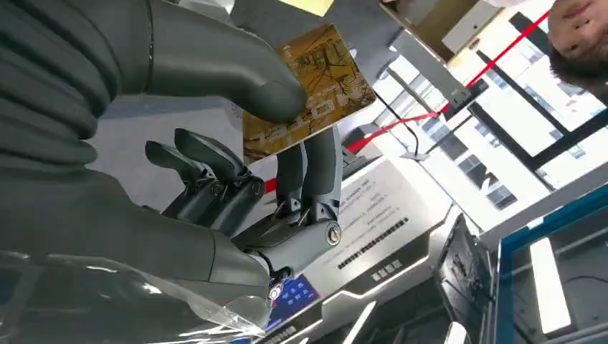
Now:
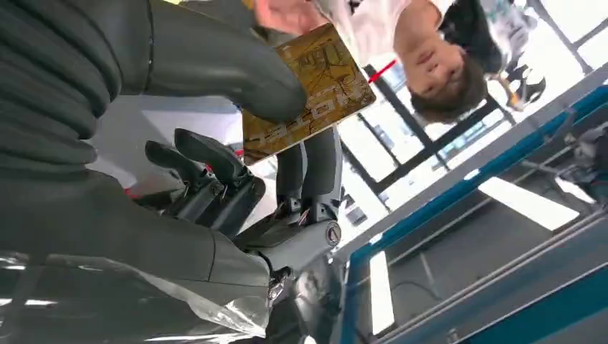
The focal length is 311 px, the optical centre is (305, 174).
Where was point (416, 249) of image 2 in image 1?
[597, 236]
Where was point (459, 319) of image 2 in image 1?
out of view
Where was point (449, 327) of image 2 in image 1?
out of view
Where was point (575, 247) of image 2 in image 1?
out of view
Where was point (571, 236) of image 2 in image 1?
out of view
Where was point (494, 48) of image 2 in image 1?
out of view
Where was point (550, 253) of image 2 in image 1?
out of view
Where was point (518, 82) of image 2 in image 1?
out of view
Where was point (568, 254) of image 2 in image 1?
out of view
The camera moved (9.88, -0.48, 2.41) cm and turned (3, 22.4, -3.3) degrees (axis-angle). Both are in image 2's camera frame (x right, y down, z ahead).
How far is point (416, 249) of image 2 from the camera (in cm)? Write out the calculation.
Match in image 1: (597, 236)
Lens distortion: small
Corrected for the turn = (597, 236) rotated by (-3, -22.4, 3.3) degrees = (422, 248)
Disparity in x = 422 - 416 = 6 px, too small to triangulate
Depth by eye ≈ 395.3 cm
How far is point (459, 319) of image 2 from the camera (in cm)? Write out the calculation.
Match in image 1: out of view, so can't triangulate
Depth by eye ≈ 187.8 cm
